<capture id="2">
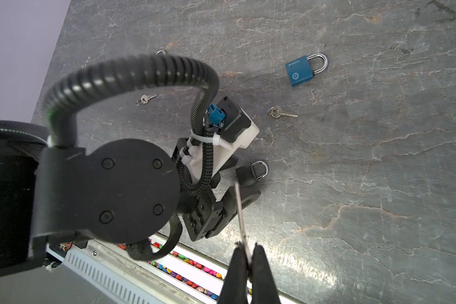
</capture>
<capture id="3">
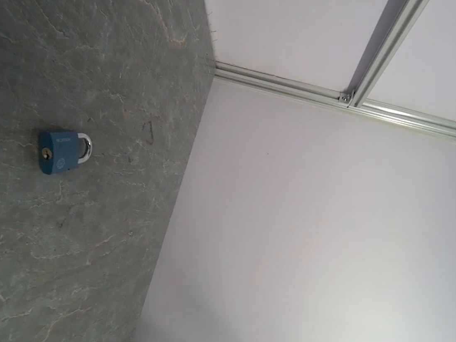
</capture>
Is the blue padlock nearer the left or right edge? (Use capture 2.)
Right

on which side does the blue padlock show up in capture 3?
Left

